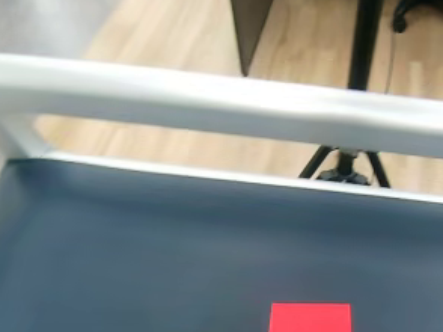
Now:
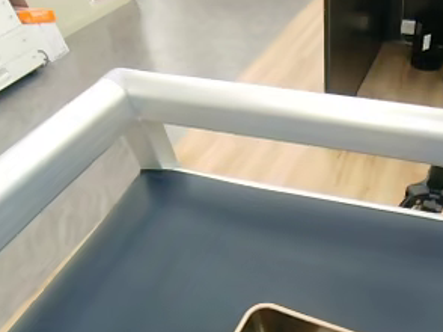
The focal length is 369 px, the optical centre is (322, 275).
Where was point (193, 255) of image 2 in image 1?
[86, 256]
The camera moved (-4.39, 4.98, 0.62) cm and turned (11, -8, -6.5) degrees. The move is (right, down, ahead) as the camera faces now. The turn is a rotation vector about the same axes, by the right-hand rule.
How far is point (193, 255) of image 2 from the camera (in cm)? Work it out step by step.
In image 1: (86, 256)
Lens distortion: small
With the camera's turn undone = (86, 256) rotated by (-11, 8, 6.5) degrees = (152, 304)
Disparity in y = 304 - 255 = 49 px
Pixels from centre = 304 - 275 = 29 px
Depth = (focal length * move down - pixels from centre * move ahead) / disparity = (369 * 4.98 - 29 * 0.62) / 49 = (1837.62 - 17.98) / 49 = 1819.64 / 49 = 37.1 cm
